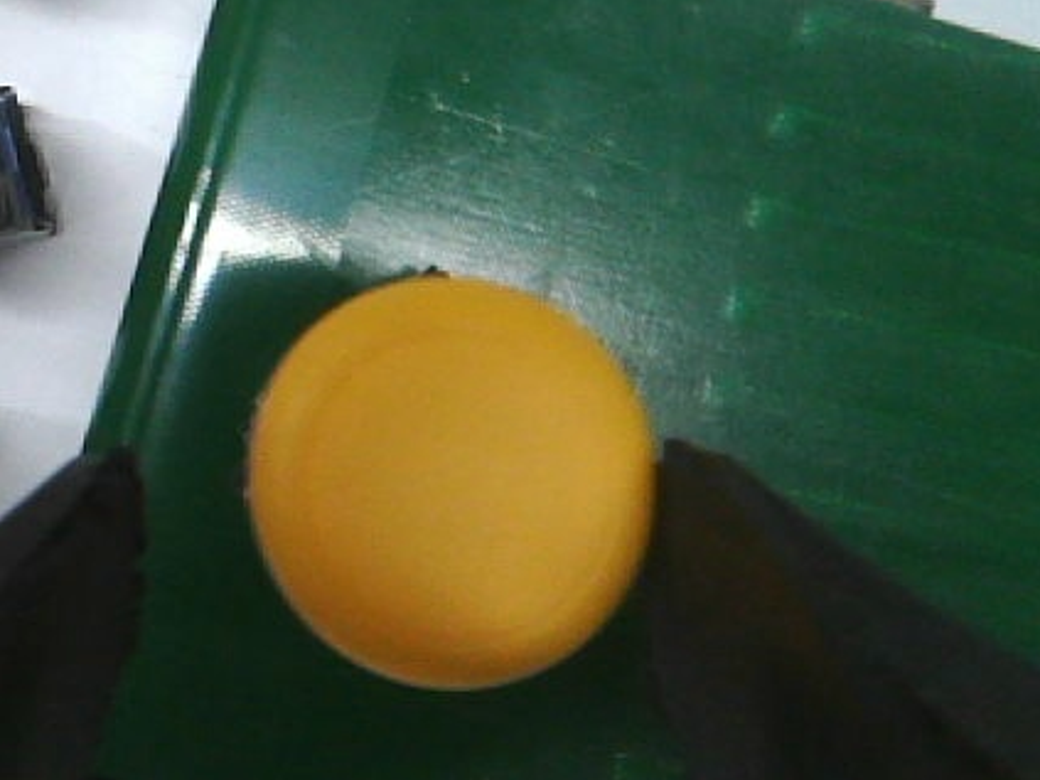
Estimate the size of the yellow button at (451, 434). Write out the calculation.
Real span ≈ 4.2 cm
Opposite edges: (451, 279), (451, 687)
Span in pixels = 687 - 279 = 408 px
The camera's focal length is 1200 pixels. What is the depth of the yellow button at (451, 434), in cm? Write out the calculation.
Distance from the camera = focal length * real span / span in pixels = 1200 * 4.2 / 408 = 12.4 cm
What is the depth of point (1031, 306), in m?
0.194
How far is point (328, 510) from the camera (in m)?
0.121
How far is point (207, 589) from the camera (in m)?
0.183
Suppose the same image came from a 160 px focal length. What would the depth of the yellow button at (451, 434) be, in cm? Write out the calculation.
Distance from the camera = focal length * real span / span in pixels = 160 * 4.2 / 408 = 1.6 cm
